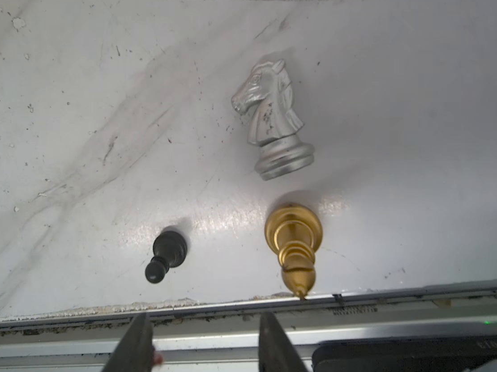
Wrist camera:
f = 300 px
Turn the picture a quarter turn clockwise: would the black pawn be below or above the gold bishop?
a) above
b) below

a) above

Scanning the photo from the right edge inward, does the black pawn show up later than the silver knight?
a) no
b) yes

b) yes

